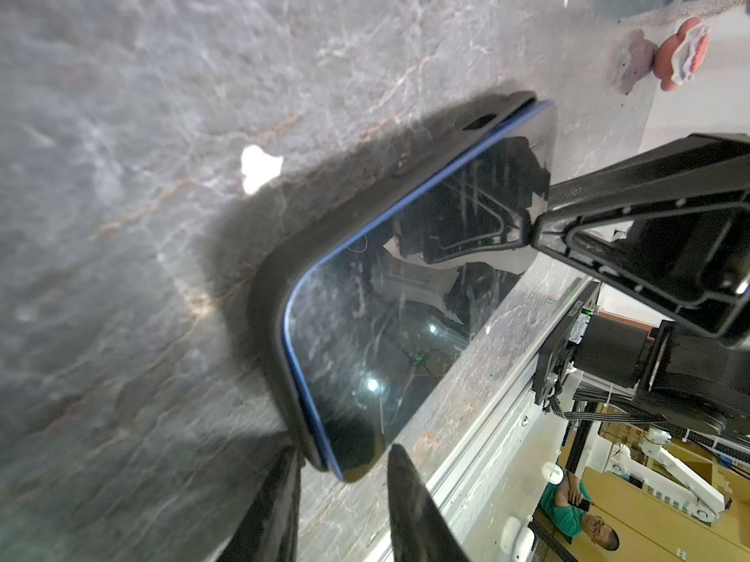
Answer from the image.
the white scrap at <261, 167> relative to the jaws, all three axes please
Move the gripper 1.6 cm to the left, 7.7 cm up and 0.8 cm forward.
